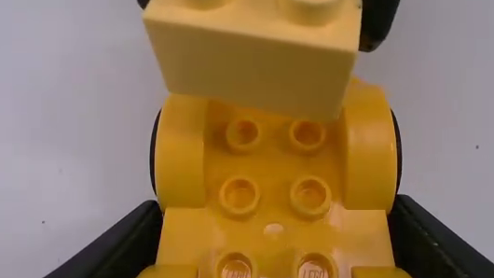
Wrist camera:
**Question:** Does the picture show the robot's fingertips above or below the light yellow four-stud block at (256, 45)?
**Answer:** Below.

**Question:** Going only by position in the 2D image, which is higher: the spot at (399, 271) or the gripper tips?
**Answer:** The gripper tips.

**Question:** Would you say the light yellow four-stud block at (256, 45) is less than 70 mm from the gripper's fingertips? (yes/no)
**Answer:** Yes.

